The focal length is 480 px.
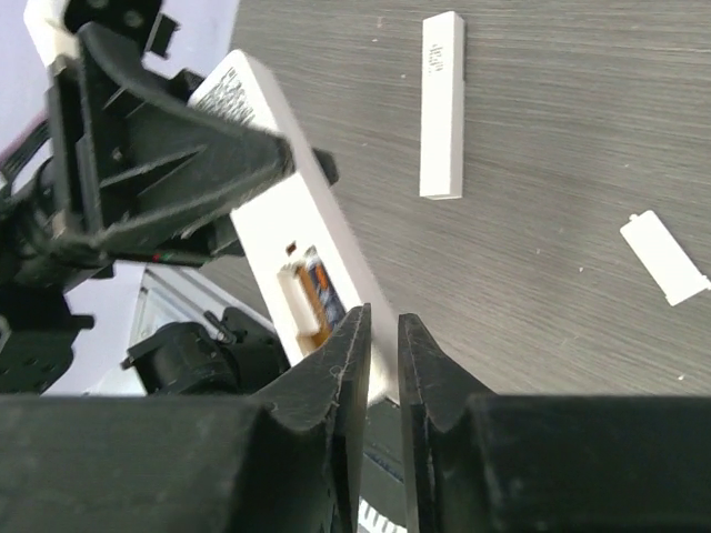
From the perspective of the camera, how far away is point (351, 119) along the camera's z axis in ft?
1.595

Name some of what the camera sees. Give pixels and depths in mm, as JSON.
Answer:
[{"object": "remote", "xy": [291, 217], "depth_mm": 174}]

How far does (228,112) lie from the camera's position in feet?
0.644

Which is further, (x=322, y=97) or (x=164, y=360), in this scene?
(x=322, y=97)

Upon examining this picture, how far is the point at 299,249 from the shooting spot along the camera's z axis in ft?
0.565

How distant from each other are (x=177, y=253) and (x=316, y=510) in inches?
7.14

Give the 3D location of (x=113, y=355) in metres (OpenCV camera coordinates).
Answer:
(-0.368, 0.137, 0.760)

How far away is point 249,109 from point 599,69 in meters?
0.272

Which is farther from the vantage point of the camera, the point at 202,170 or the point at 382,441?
the point at 382,441

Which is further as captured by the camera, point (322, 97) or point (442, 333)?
point (322, 97)

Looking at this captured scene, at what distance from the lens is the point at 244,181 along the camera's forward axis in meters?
0.175

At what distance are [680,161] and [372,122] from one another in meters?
0.269

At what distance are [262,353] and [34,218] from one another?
0.298 m

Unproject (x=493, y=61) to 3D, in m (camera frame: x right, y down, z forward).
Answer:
(0.114, -0.168, 0.386)

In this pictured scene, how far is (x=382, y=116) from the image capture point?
0.459 meters

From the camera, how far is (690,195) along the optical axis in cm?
29.3

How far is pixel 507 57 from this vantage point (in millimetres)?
378

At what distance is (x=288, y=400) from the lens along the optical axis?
3.12 inches
